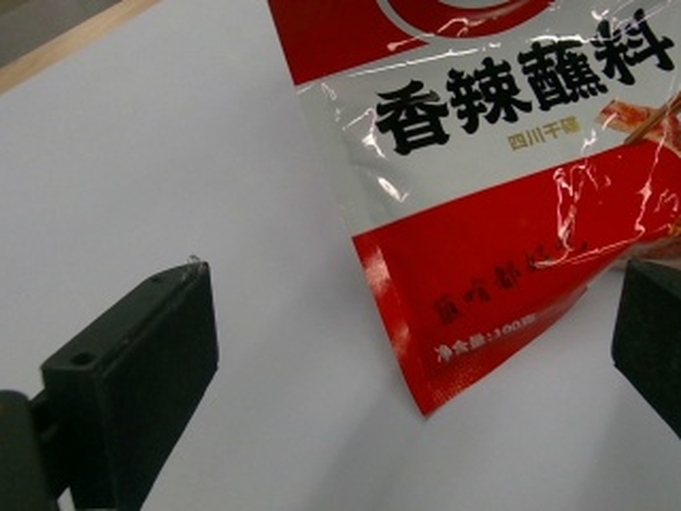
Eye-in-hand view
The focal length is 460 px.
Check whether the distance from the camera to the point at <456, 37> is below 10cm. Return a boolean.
false
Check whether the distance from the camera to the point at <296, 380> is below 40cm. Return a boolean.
true
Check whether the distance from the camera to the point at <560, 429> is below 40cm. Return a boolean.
true
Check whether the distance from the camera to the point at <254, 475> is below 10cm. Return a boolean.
false
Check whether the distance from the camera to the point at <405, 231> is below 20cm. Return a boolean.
true
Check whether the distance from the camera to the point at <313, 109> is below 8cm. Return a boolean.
false
